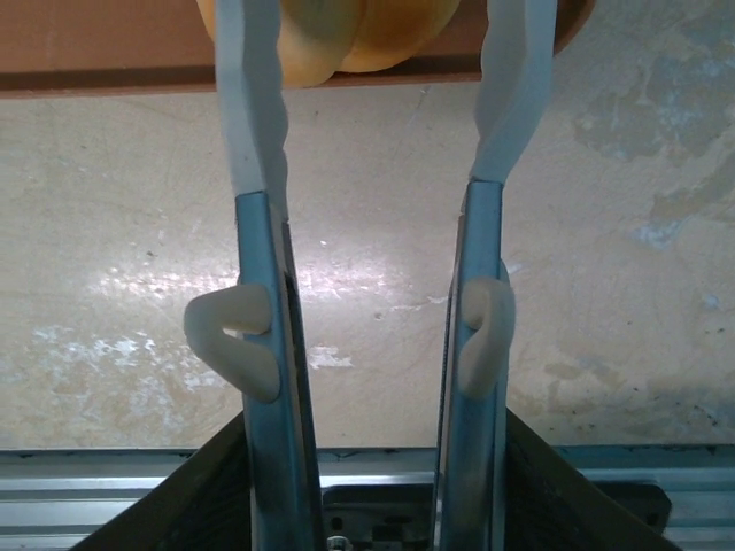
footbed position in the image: not in the image
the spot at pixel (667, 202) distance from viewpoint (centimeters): 19.1
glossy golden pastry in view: yes
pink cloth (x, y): no pink cloth visible
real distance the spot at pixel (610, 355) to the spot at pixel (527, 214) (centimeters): 8.8
